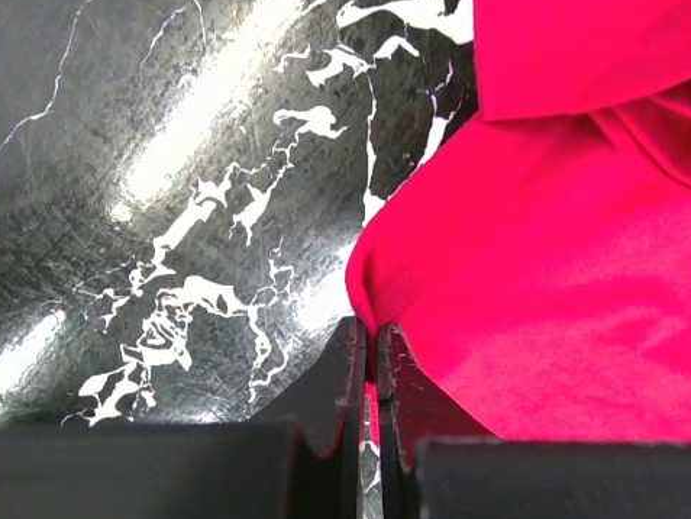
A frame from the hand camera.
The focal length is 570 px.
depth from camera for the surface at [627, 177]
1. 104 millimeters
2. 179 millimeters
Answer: 2. 179 millimeters
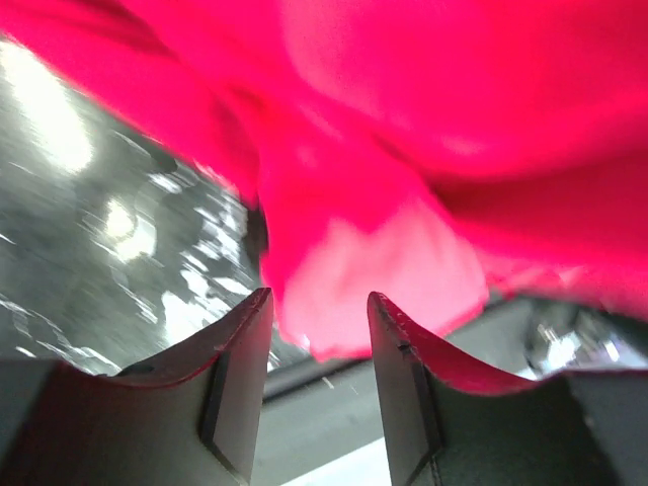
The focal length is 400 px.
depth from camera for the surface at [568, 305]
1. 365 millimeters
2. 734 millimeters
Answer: 1. 365 millimeters
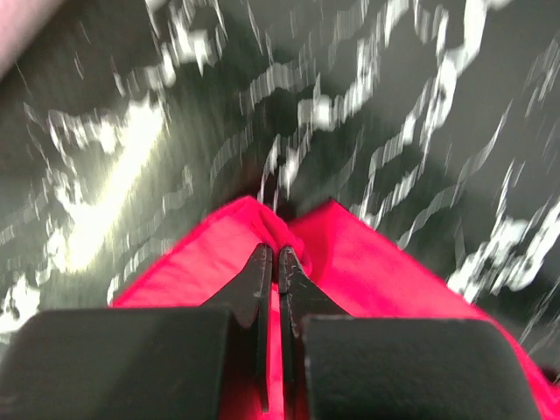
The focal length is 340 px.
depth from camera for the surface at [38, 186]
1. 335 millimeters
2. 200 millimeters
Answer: 2. 200 millimeters
